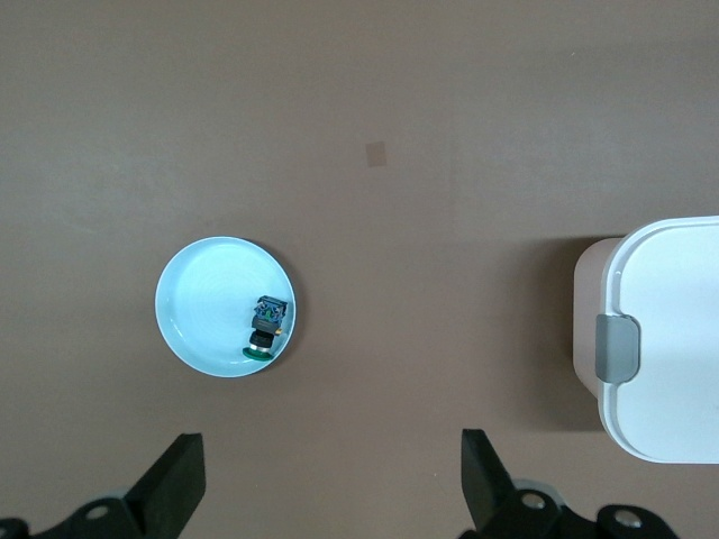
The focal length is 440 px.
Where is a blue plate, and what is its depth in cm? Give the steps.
Pixel: (210, 286)
Endpoints: (155, 307), (294, 307)
Size in the image = 294 − 155 = 139 px
True size ≈ 18.1 cm
Depth = focal length × true size / size in the image = 440 × 18.1 / 139 = 57.3 cm
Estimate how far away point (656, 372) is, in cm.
40.4
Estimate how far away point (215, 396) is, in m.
0.59
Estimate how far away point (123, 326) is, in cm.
58.8
